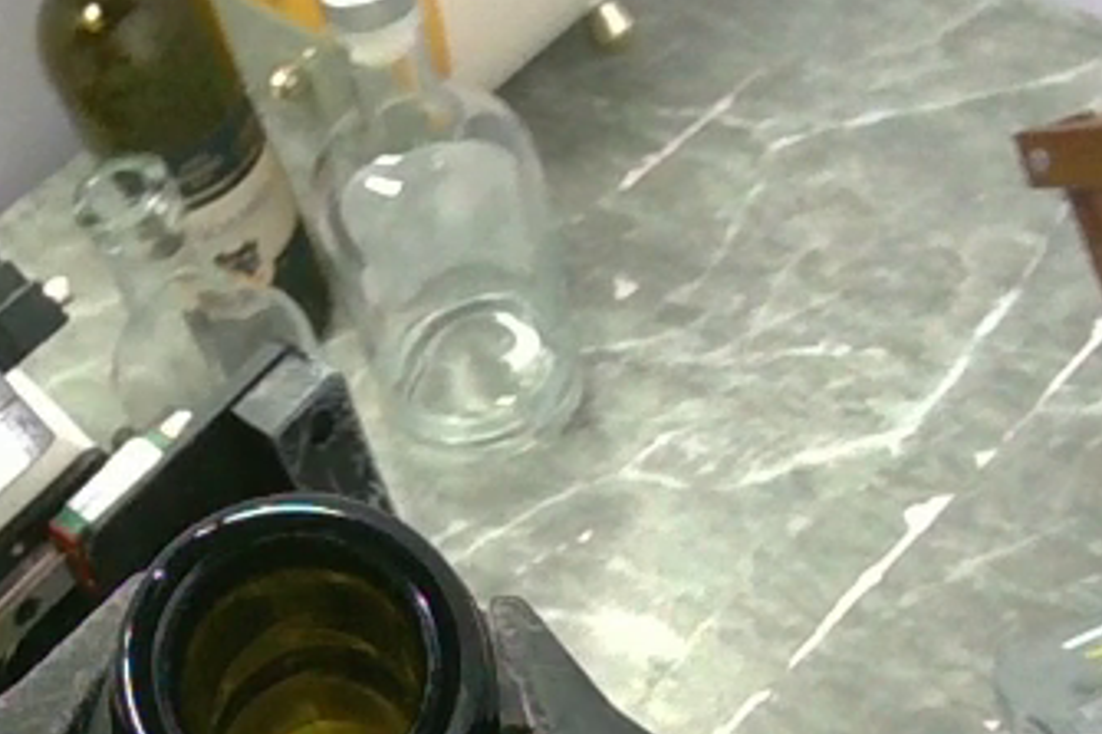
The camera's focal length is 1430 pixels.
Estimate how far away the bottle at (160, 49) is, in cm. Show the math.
Actual size ≈ 6.8 cm
Opposite edges: (61, 95), (216, 24)
Size in the image = √((216 − 61)² + (95 − 24)²) = 170 px
Depth = focal length × actual size / size in the image = 1430 × 6.8 / 170 = 57.2 cm
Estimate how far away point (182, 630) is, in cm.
12.6
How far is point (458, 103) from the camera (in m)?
0.535
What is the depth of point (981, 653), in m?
0.536
